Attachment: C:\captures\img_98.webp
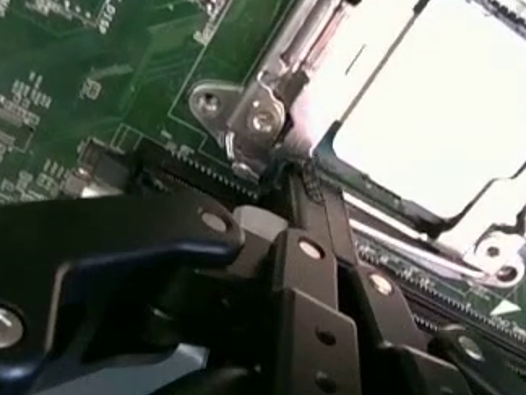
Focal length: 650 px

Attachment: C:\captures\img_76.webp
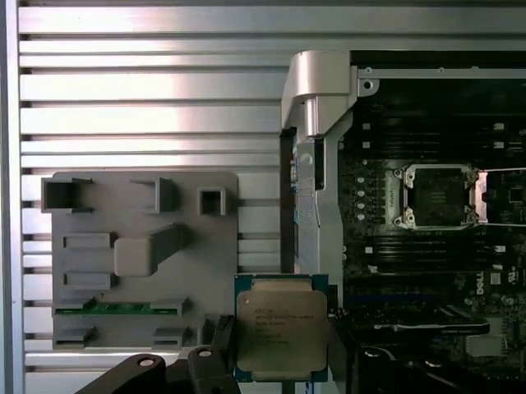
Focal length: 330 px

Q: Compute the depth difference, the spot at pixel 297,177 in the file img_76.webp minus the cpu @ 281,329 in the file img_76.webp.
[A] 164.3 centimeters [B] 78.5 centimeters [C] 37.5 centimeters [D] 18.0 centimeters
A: D
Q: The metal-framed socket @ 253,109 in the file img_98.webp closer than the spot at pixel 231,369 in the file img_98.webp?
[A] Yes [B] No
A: B
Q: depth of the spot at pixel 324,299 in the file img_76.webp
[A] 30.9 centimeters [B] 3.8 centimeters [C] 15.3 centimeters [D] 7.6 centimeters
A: C
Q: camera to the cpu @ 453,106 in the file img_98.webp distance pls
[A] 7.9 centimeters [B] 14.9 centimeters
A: B
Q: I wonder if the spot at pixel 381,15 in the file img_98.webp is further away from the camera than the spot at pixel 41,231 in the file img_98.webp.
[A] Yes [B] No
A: A
